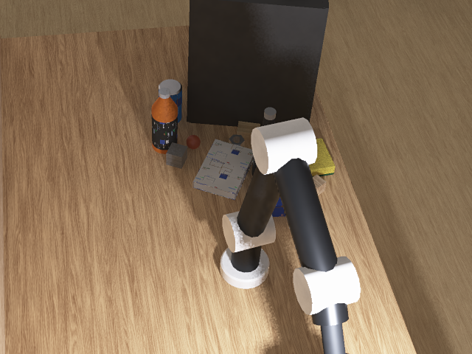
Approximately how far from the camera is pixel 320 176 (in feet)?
7.675

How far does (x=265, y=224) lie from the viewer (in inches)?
75.06

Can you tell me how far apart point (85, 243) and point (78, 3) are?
2107 mm

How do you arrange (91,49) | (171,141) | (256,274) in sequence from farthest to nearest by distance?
(91,49) → (171,141) → (256,274)

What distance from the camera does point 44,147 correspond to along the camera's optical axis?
235.2cm

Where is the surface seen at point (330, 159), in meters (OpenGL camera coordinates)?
(0.257, 0.047, -2.341)

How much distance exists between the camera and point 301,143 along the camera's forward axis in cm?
160.5

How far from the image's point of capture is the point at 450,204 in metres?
3.255

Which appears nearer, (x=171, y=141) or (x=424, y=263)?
(x=171, y=141)

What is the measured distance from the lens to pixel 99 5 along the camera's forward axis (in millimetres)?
3970

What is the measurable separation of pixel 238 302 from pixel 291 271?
0.165m

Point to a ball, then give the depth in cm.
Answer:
(193,141), 235.2 cm

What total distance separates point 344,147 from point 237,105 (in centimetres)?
112.6

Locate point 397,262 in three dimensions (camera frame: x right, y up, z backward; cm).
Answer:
(57.8, -30.4, -305.1)

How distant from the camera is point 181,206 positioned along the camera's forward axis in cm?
223.7

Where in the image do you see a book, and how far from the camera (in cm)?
(224, 169), 230.0 cm

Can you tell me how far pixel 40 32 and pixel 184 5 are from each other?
675 mm

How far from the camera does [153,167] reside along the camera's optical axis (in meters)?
2.326

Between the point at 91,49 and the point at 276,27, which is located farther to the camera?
the point at 91,49
